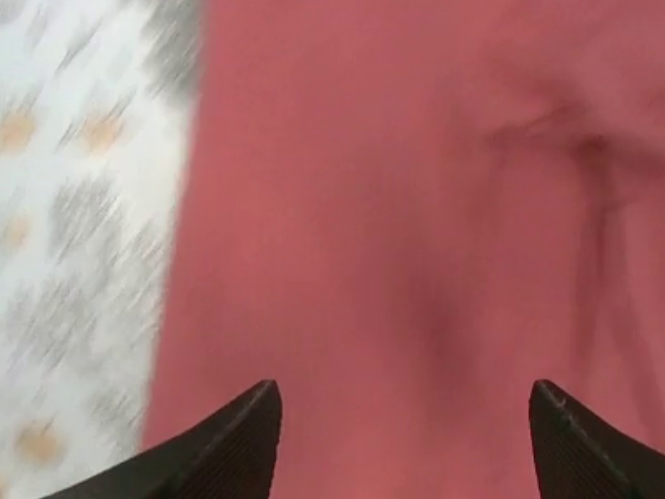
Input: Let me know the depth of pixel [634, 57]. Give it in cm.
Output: 24.3 centimetres
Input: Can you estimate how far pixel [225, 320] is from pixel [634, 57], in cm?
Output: 19.1 centimetres
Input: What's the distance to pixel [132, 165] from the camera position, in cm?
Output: 27.8 centimetres
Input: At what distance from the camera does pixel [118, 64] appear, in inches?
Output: 10.9 inches
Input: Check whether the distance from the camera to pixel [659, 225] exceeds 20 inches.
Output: No
